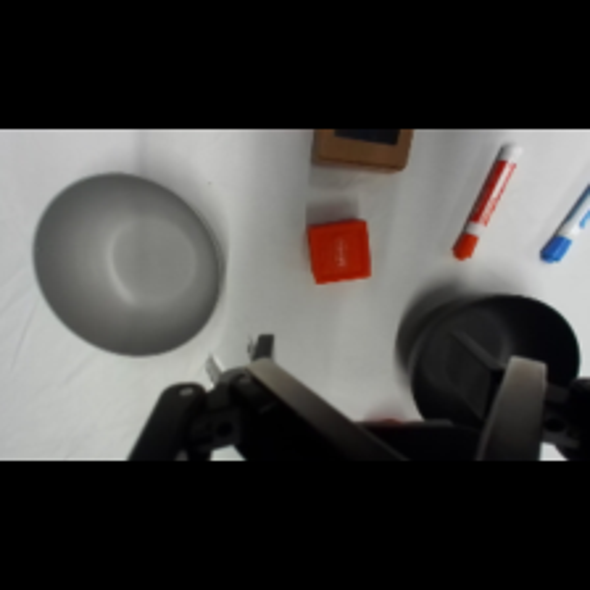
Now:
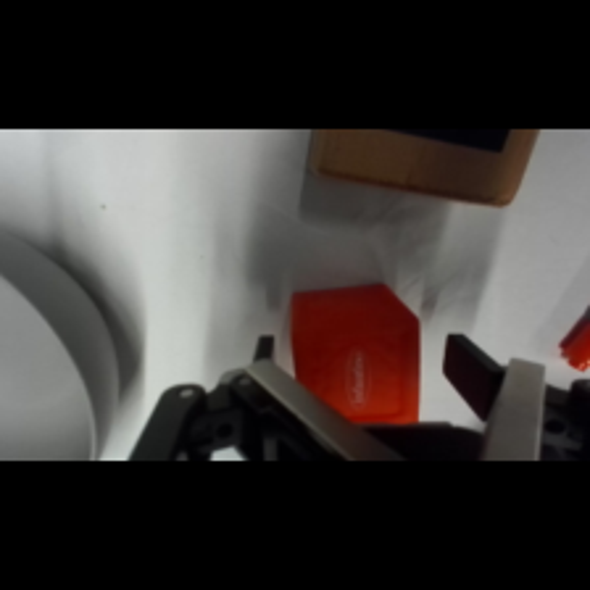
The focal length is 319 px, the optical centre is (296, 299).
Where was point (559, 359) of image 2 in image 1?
[452, 257]
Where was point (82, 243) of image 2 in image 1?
[199, 202]
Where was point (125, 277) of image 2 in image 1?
[219, 220]
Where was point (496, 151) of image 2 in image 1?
[394, 144]
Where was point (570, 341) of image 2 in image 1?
[456, 246]
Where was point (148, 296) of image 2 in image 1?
[231, 229]
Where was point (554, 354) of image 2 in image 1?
[448, 253]
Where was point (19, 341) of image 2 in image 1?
[161, 258]
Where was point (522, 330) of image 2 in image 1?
[430, 240]
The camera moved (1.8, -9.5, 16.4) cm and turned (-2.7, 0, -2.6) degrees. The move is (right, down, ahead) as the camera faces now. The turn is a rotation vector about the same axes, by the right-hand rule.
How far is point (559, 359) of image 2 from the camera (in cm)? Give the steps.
Match in image 1: (452, 257)
Lens distortion: small
Corrected for the turn = (452, 257) rotated by (2.7, 0, 2.6) degrees = (455, 249)
Shift in y = 249 - 359 = -110 px
Pixels from centre = 249 - 299 = -50 px
Depth = (focal length * move down - pixels from centre * move ahead) / shift = (319 * (-9.5) - (-50) * 16.4) / (-110) = (-3030.5 - (-820)) / (-110) = -2210.5 / (-110) = 20.1 cm
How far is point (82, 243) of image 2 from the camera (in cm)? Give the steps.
Match in image 1: (199, 202)
Lens distortion: small
Corrected for the turn = (199, 202) rotated by (2.7, 0, 2.6) degrees = (202, 181)
Shift in x = 202 - 82 = 120 px
Pixels from centre = 202 - 296 = -94 px
Depth = (focal length * move right - pixels from centre * move ahead) / shift = (319 * 1.8 - (-94) * 16.4) / 120 = (574.2 - (-1541.6)) / 120 = 2115.8 / 120 = 17.6 cm
